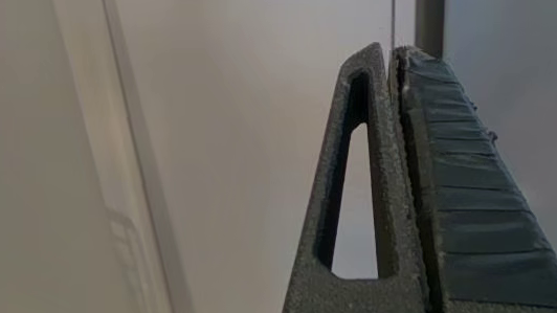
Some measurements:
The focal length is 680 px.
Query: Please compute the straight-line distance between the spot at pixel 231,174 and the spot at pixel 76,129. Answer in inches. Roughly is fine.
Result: The direct distance between the spot at pixel 231,174 and the spot at pixel 76,129 works out to 6 in.
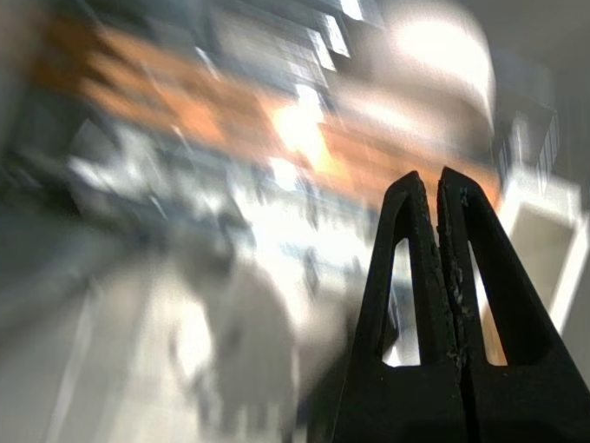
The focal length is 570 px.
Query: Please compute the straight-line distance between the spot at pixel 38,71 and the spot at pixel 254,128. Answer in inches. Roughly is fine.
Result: The direct distance between the spot at pixel 38,71 and the spot at pixel 254,128 works out to 6 in.
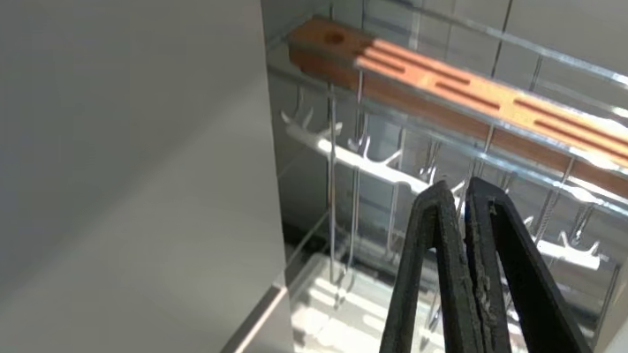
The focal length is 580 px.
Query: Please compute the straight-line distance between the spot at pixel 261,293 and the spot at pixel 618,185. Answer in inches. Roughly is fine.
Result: The direct distance between the spot at pixel 261,293 and the spot at pixel 618,185 works out to 12 in.
